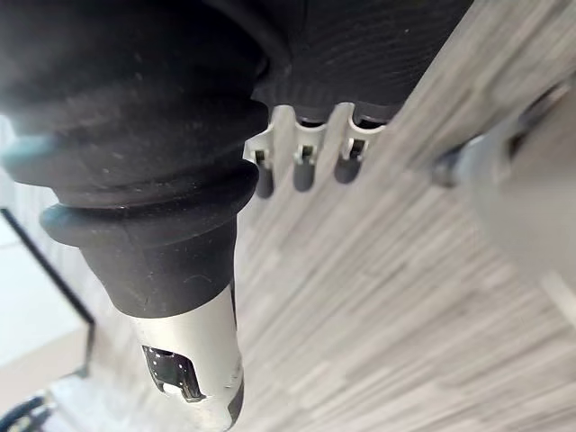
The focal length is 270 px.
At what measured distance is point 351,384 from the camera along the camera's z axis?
2.527 feet

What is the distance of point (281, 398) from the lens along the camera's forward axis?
93.1 cm

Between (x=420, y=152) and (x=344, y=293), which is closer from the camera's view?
(x=420, y=152)

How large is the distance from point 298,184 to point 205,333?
0.134 meters

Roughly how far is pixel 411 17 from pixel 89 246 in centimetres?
8.9

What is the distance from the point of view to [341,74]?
8.0 centimetres

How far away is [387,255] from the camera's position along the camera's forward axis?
1.981 ft

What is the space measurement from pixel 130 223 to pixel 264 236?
2.390 ft

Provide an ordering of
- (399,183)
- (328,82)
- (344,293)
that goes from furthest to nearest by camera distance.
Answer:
1. (344,293)
2. (399,183)
3. (328,82)

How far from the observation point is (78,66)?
0.036 m

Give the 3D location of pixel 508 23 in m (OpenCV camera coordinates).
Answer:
(0.346, -0.316, 0.405)

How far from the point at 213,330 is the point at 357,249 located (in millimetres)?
602

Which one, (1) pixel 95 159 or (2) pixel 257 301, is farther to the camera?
(2) pixel 257 301

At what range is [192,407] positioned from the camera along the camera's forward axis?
0.236 feet

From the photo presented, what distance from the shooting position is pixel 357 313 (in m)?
0.688

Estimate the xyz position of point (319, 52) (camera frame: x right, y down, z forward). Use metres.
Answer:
(0.010, -0.046, 0.070)

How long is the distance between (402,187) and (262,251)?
41.8 cm

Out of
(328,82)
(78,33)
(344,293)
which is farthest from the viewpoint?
(344,293)

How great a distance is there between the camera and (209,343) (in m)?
0.069

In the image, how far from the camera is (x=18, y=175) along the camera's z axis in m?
0.044

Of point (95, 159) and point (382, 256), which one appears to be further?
point (382, 256)

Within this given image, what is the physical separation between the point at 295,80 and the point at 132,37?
55mm

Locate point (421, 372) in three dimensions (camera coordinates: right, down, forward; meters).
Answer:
(0.329, 0.332, 0.643)
